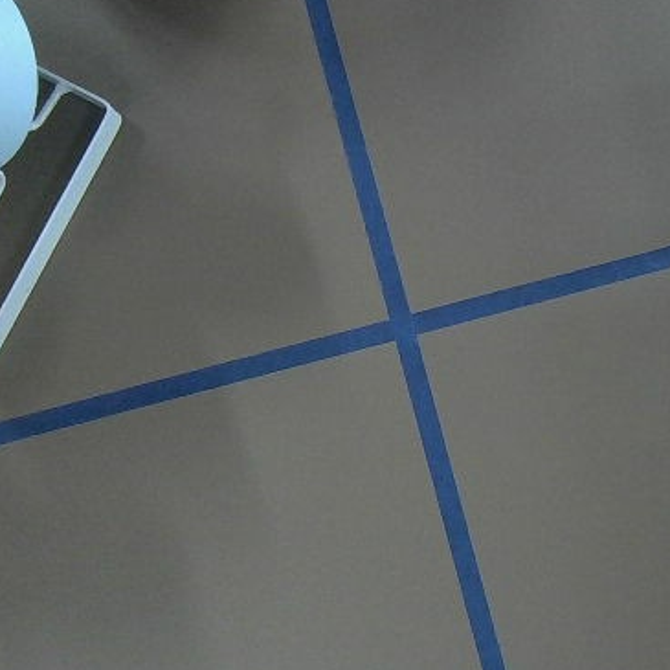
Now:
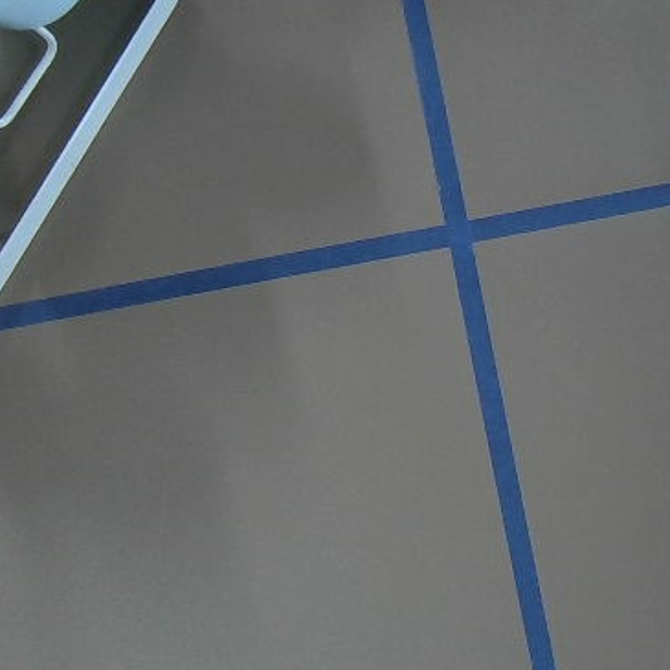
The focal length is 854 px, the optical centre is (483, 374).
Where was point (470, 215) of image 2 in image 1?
[413, 309]
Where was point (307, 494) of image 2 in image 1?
[272, 590]
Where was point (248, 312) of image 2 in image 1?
[205, 418]
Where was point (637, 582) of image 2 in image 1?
[599, 652]
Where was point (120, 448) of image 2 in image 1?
[88, 559]
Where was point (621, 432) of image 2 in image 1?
[572, 506]
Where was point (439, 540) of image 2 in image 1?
[404, 625]
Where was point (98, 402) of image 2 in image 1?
[64, 516]
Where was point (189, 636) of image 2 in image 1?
out of view
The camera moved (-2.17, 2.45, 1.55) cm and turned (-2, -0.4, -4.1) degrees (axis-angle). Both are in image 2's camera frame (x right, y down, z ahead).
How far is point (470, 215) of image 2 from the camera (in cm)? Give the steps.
Same point in image 1: (413, 309)
Lens distortion: small
Corrected for the turn = (413, 309) rotated by (2, 0.4, 4.1) degrees = (425, 274)
Parallax in y = 274 - 215 = 59 px
Pixels from centre = 274 - 374 = -100 px
Depth = (focal length × move down - pixels from centre × move ahead) / parallax = (854 × 2.45 - (-100) × 1.55) / 59 = (2092.3 - (-155)) / 59 = 2247.3 / 59 = 38.1 cm
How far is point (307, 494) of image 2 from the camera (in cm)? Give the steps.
Same point in image 1: (272, 590)
Lens distortion: small
Corrected for the turn = (272, 590) rotated by (2, 0.4, 4.1) degrees = (266, 543)
Parallax in y = 543 - 494 = 49 px
Pixels from centre = 543 - 374 = 169 px
Depth = (focal length × move down - pixels from centre × move ahead) / parallax = (854 × 2.45 - 169 × 1.55) / 49 = (2092.3 - 261.95) / 49 = 1830.35 / 49 = 37.4 cm
